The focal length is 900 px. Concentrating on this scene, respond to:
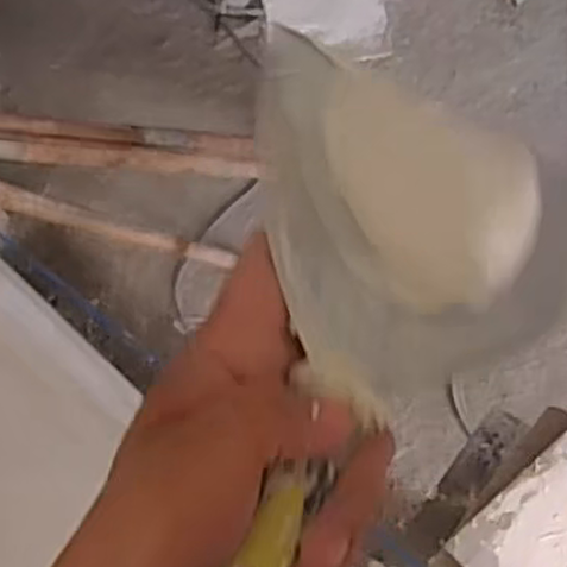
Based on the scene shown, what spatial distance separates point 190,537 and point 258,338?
0.07 m

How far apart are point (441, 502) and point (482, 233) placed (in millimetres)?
1703

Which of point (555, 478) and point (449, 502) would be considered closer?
point (555, 478)

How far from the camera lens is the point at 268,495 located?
28.8 cm

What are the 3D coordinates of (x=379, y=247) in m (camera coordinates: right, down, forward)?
(0.031, -0.011, 0.291)

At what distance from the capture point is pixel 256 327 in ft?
0.98

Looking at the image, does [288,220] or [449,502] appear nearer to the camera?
[288,220]

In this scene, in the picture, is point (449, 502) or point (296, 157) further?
point (449, 502)

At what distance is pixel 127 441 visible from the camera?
29.2cm

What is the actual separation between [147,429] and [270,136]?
104mm

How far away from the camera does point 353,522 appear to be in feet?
0.93

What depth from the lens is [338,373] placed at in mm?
293

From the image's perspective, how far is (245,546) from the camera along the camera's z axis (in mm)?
289

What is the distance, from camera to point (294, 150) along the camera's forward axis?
302 mm

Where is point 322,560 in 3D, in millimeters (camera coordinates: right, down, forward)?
(12, 88, 281)

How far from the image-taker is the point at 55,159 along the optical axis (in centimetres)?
200.1

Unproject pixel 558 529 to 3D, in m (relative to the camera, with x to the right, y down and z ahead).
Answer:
(0.443, 0.397, 1.386)

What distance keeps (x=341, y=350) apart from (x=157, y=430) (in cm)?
6.5

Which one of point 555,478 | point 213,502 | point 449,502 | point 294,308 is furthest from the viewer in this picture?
point 449,502

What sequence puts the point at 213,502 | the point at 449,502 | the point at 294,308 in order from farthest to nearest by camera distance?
the point at 449,502
the point at 294,308
the point at 213,502

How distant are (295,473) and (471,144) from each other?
0.12m

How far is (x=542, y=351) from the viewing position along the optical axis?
280.4 cm

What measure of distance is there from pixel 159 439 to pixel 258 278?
61mm
